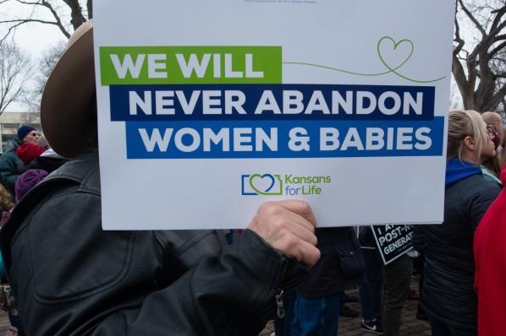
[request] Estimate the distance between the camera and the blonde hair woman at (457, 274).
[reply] around 206.9 cm
